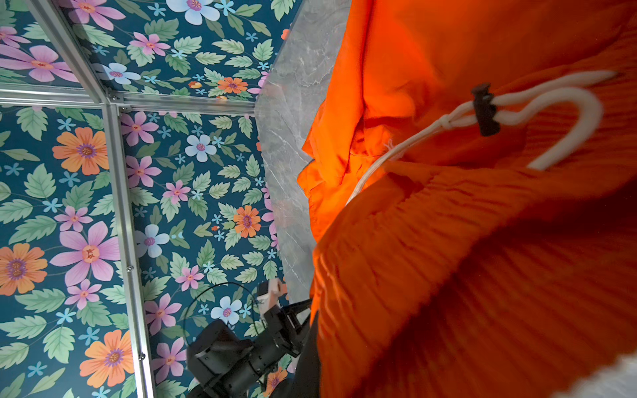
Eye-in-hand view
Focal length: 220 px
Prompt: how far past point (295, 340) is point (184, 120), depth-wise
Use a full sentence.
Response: The extra depth of point (184, 120) over point (295, 340) is 32.0 centimetres.

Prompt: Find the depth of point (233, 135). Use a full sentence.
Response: The distance from the camera to point (233, 135) is 80.0 centimetres.

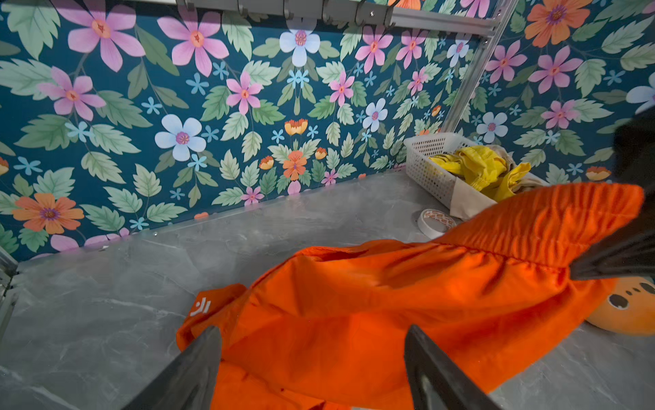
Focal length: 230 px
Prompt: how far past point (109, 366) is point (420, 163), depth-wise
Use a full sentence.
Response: The extra depth of point (420, 163) over point (109, 366) is 37.0 centimetres.

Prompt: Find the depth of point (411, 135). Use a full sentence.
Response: The distance from the camera to point (411, 135) is 78.5 centimetres.

